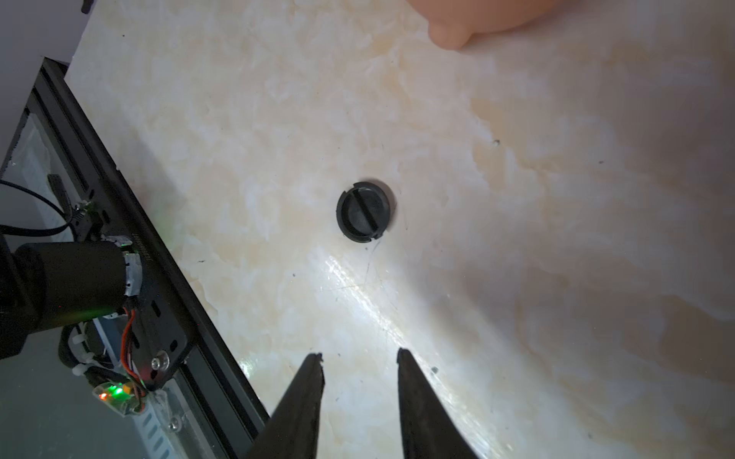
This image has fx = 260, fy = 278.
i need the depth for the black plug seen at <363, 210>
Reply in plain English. The camera sees the black plug seen at <363, 210> at a depth of 162 mm.
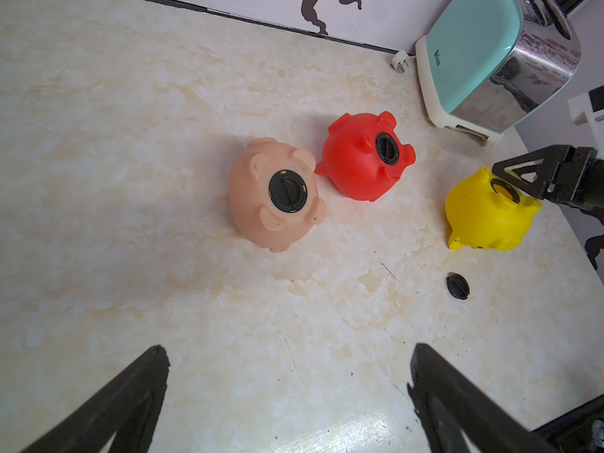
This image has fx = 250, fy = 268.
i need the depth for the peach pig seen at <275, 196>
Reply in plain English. The camera sees the peach pig seen at <275, 196> at a depth of 256 mm.
